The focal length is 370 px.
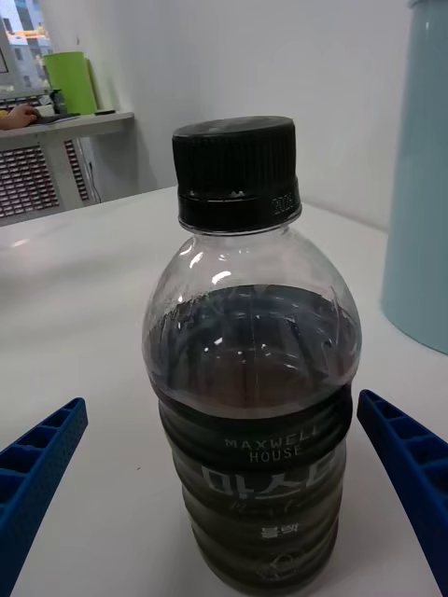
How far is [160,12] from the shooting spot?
87.8cm

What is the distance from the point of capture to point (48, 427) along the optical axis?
0.399ft

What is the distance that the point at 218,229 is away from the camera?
88 mm

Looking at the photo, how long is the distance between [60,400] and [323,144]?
19.02 inches

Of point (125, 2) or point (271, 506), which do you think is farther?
point (125, 2)

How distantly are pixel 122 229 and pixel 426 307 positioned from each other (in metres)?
0.466

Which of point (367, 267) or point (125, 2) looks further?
point (125, 2)

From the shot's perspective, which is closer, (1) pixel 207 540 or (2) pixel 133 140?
(1) pixel 207 540

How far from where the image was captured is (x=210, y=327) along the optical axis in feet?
0.310

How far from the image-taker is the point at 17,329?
14.41 inches

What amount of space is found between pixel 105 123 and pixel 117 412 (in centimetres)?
136.1

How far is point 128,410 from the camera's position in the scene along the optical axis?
259 millimetres

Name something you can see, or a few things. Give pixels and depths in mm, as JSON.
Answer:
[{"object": "bottle", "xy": [250, 374], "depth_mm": 92}, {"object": "black cap", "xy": [237, 168], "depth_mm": 80}]

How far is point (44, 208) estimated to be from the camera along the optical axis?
10.600ft

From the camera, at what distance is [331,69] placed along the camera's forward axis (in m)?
0.476

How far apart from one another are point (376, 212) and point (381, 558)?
16.52 inches

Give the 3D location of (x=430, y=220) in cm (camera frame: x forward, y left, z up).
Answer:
(24.4, -14.1, 5.4)

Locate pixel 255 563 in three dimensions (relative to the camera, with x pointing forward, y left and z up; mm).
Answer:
(138, -13, -100)
